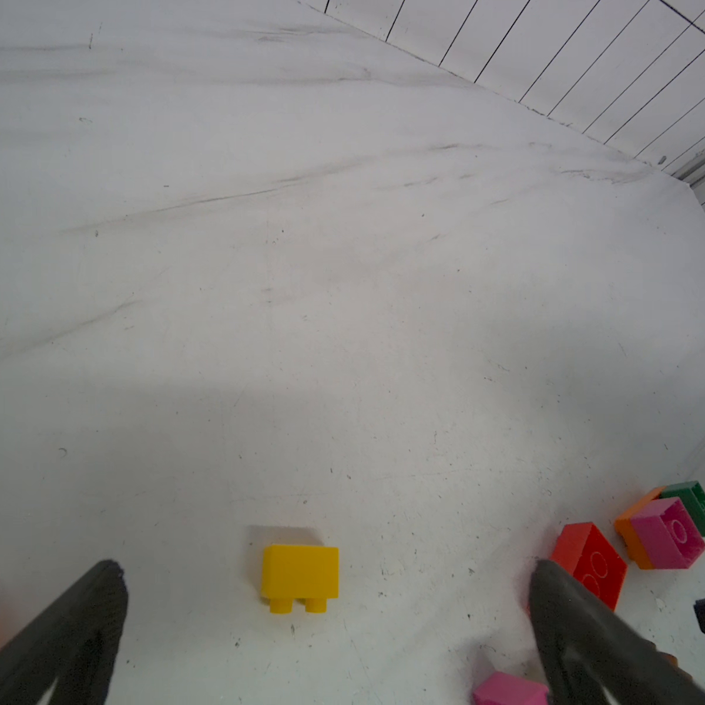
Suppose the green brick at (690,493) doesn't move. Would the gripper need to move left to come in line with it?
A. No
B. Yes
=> A
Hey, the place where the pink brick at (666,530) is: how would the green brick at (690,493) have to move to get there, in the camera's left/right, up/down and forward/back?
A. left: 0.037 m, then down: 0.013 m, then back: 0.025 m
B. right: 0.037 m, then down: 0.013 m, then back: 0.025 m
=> A
